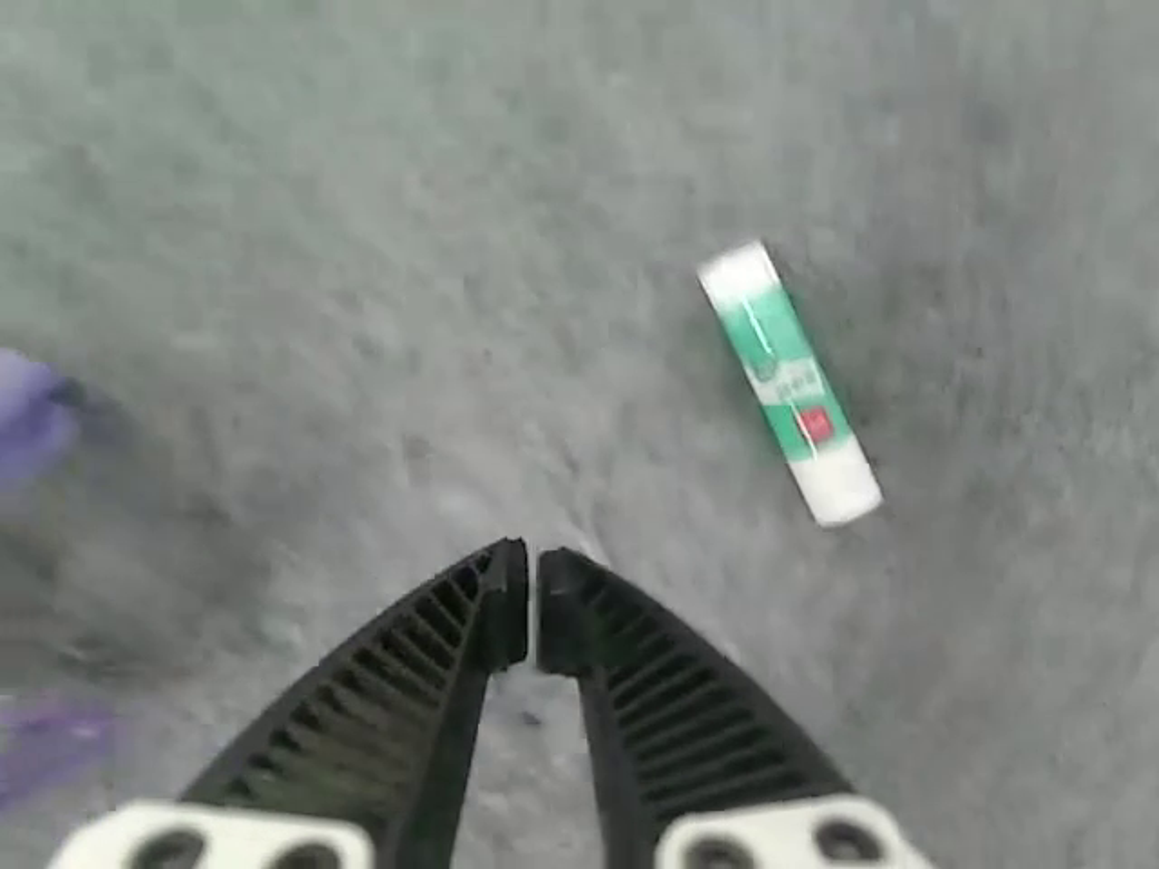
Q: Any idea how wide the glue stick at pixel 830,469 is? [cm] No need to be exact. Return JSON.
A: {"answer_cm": 2}
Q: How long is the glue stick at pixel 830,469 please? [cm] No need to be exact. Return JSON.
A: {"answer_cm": 9}
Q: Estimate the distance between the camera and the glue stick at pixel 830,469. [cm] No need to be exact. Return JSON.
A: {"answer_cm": 23}
